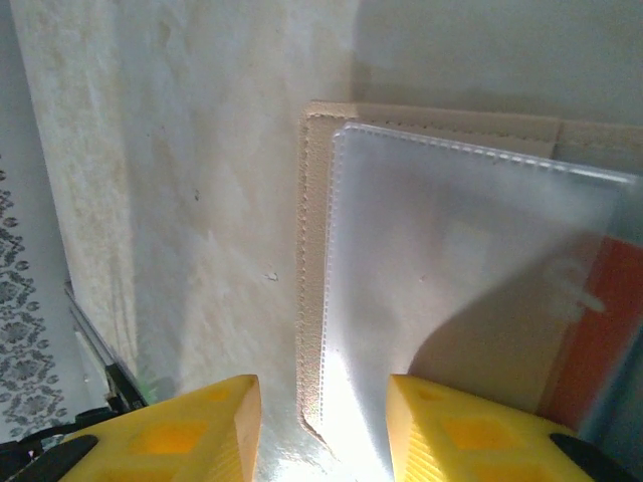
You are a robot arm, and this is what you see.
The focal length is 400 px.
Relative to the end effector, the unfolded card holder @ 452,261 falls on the right.
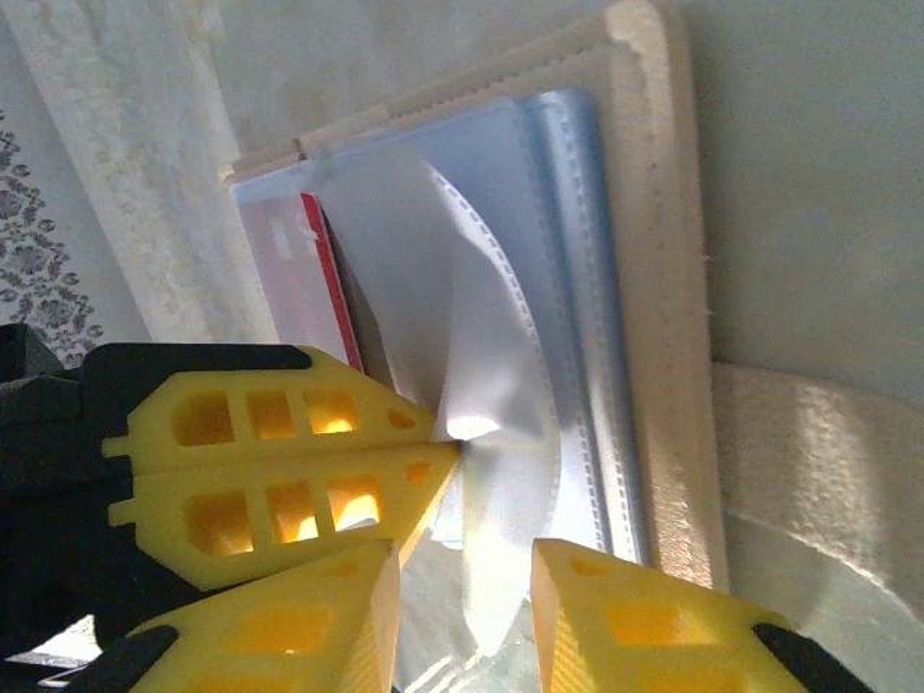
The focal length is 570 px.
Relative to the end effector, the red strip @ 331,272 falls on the left.
